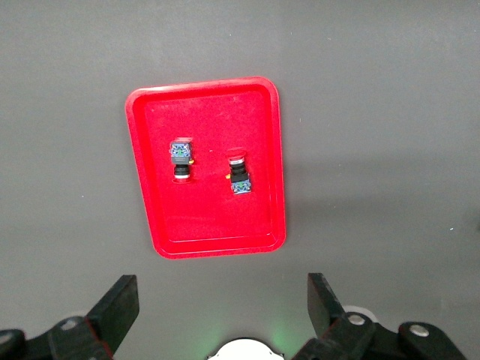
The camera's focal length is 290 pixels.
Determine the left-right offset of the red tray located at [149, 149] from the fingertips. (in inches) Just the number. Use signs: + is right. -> -6.5
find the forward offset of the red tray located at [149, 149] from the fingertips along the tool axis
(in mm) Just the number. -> 391
